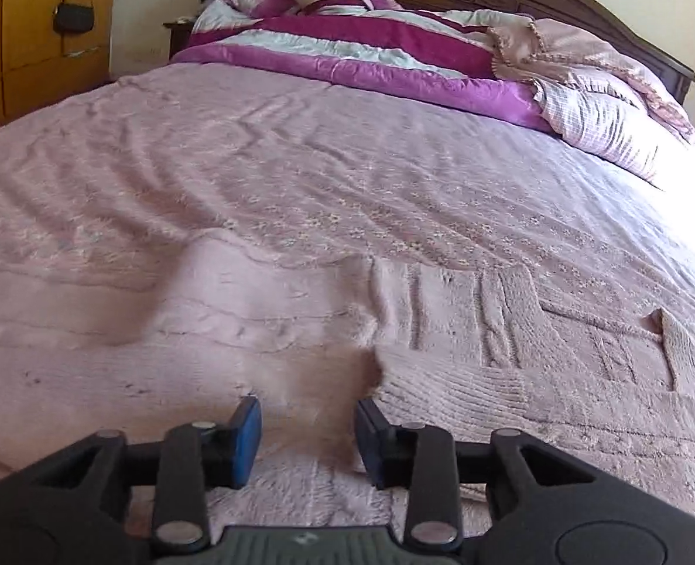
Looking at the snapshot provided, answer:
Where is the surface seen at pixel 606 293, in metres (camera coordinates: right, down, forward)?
(0.235, 0.007, 0.343)

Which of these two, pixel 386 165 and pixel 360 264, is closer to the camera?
pixel 360 264

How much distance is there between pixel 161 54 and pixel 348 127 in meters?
1.934

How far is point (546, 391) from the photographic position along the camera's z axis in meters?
0.204

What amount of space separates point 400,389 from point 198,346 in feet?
0.296

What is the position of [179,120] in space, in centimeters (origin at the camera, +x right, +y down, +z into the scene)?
(-22.5, -22.4, 53.6)

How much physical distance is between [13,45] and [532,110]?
2055 mm

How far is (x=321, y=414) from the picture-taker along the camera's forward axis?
0.587 ft

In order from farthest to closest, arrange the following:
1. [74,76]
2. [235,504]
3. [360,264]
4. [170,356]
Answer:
1. [74,76]
2. [360,264]
3. [170,356]
4. [235,504]

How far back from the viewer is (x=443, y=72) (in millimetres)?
1225

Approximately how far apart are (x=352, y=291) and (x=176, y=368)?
0.113 meters

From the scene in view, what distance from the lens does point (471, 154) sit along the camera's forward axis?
64.4 cm

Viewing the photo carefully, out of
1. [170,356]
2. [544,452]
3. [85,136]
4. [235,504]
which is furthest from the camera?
[85,136]

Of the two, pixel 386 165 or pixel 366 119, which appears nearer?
pixel 386 165

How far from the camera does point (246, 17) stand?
154.2 centimetres

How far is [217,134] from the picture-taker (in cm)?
51.4

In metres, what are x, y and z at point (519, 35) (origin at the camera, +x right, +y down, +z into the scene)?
(0.634, -0.887, 1.298)

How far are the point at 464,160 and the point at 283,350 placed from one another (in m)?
0.490

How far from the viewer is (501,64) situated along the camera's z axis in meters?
1.257

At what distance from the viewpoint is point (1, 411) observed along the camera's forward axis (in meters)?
0.139

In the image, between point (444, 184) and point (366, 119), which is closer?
point (444, 184)

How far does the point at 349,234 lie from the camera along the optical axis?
0.339 meters

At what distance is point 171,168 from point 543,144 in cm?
85.1
